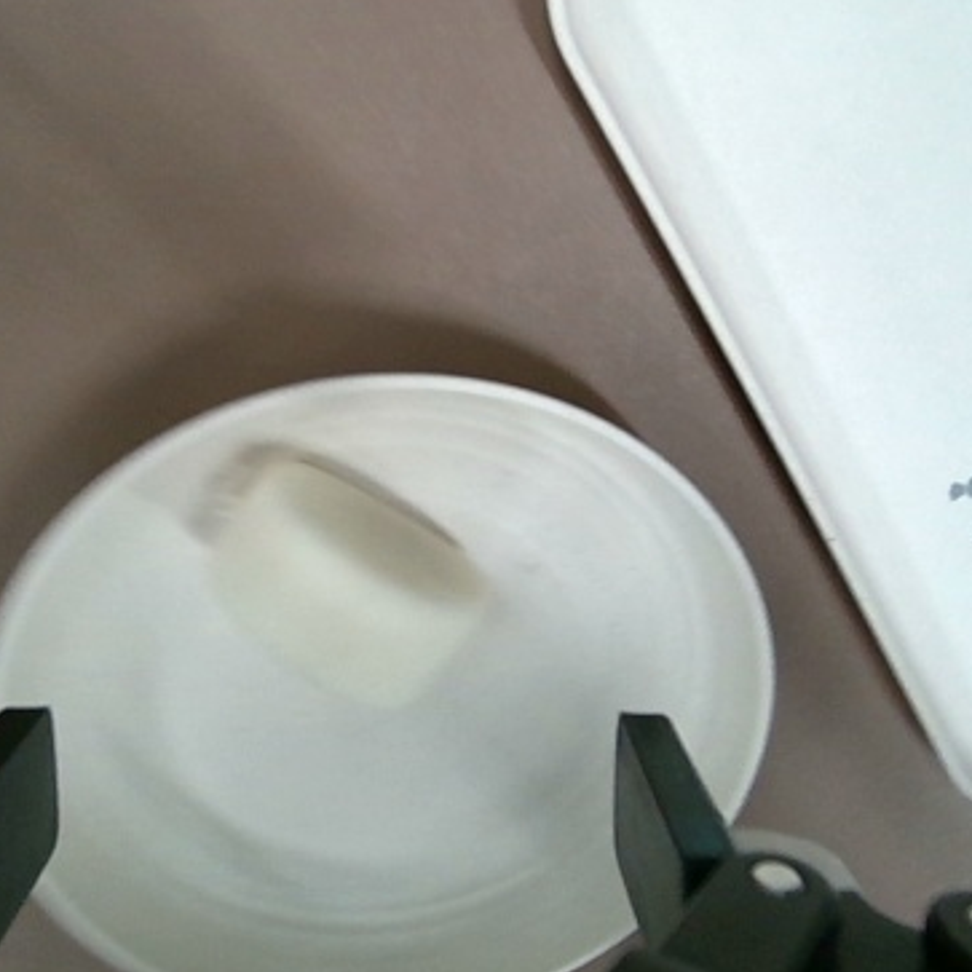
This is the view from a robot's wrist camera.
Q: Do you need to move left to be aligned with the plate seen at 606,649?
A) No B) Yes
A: A)
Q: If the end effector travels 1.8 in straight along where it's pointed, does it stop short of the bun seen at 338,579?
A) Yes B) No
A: A)
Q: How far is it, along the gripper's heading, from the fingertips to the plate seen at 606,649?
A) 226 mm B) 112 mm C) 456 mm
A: B)
